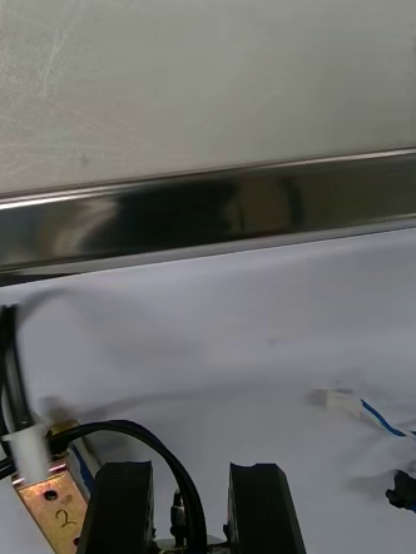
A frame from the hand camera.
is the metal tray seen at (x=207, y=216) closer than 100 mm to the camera Yes.
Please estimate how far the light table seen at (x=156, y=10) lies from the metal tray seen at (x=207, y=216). 48 mm.
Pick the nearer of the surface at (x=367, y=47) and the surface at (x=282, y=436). The surface at (x=367, y=47).
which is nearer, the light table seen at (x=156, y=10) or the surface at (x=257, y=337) The light table seen at (x=156, y=10).
